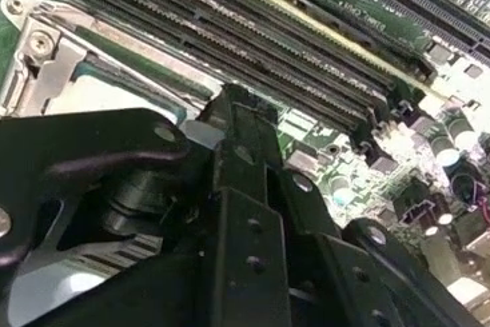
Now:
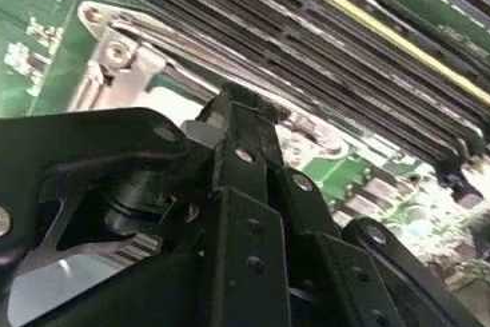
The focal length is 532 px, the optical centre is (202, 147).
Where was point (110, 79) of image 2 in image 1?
[35, 71]
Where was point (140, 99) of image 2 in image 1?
[67, 89]
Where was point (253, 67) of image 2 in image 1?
[172, 51]
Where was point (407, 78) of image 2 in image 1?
[315, 52]
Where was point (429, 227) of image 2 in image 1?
[352, 196]
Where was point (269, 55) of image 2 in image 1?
[185, 38]
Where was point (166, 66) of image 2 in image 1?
[88, 54]
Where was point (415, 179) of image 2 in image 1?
[335, 150]
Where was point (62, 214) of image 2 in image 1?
on the gripper
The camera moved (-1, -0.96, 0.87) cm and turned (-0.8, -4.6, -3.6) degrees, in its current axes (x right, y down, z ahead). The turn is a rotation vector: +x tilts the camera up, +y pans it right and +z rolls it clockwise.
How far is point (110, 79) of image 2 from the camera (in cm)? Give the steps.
Same point in image 1: (35, 71)
Lens distortion: small
Without the rotation = (35, 71) rotated by (0.8, 4.6, 3.6) degrees = (86, 56)
Disparity in x = 86 - 110 = -24 px
Pixels from centre = 86 - 202 = -116 px
Depth = (focal length · move right - pixels from centre · move ahead) / disparity = (532 · (-1) - (-116) · 0.87) / (-24) = (-532 - (-100.92)) / (-24) = -431.08 / (-24) = 18.0 cm
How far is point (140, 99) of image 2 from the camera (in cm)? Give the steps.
Same point in image 1: (67, 89)
Lens distortion: small
Without the rotation = (67, 89) rotated by (0.8, 4.6, 3.6) degrees = (115, 76)
Disparity in x = 115 - 140 = -25 px
Pixels from centre = 115 - 202 = -87 px
Depth = (focal length · move right - pixels from centre · move ahead) / disparity = (532 · (-1) - (-87) · 0.87) / (-25) = (-532 - (-75.69)) / (-25) = -456.31 / (-25) = 18.3 cm
